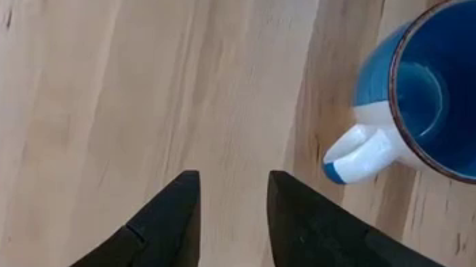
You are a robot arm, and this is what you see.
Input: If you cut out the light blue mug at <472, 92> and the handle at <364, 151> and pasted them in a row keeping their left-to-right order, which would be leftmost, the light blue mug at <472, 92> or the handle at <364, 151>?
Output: The handle
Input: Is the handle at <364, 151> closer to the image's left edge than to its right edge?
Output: No
